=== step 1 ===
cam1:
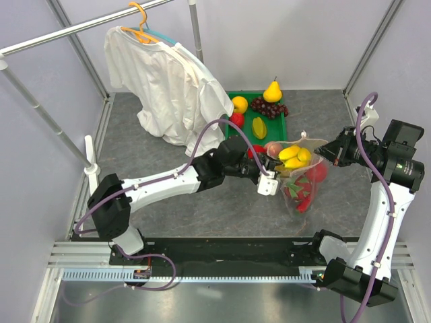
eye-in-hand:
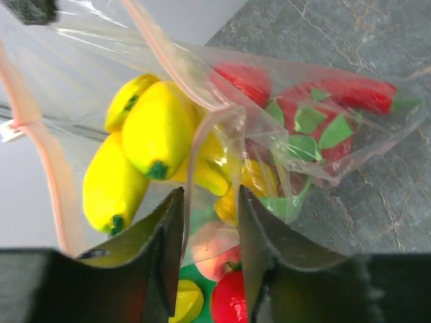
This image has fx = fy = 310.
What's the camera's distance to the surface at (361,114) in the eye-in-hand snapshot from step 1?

roughly 337 mm

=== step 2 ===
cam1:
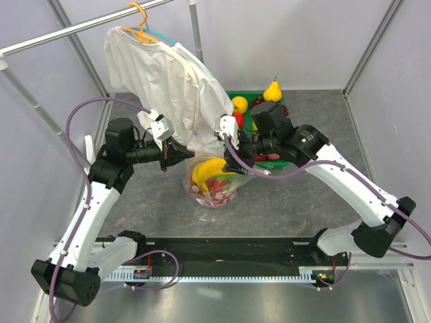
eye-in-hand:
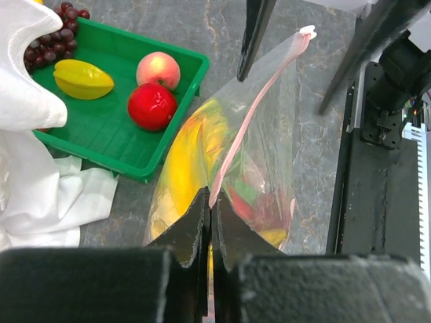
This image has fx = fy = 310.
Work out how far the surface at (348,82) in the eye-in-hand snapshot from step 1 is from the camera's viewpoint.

roughly 352 mm

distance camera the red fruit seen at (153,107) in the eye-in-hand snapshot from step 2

roughly 457 mm

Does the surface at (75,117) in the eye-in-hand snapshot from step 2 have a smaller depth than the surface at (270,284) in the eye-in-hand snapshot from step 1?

no

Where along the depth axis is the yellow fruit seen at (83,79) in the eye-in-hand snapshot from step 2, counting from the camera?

roughly 497 mm

